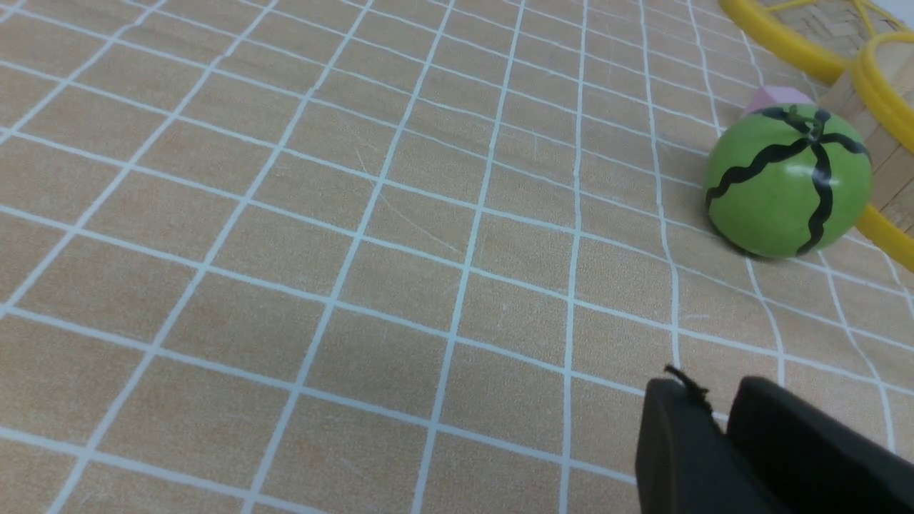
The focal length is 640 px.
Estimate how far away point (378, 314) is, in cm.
24.4
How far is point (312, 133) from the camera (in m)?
0.304
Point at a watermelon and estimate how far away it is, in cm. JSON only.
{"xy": [788, 177], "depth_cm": 29.4}
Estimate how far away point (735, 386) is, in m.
0.270
